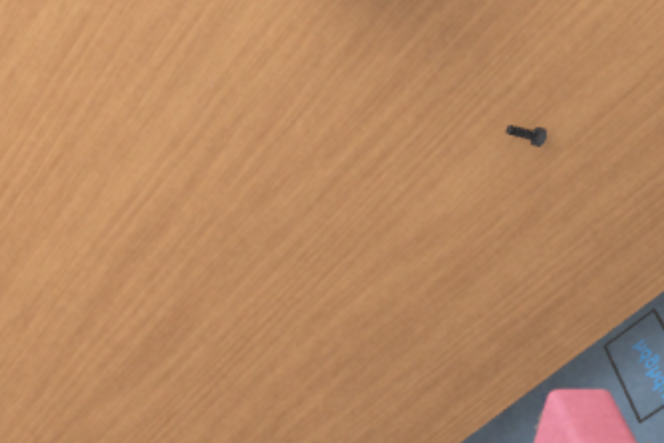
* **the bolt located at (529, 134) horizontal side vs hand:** right
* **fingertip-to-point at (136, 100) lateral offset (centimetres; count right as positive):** -4.5
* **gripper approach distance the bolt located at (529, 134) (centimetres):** 37.7
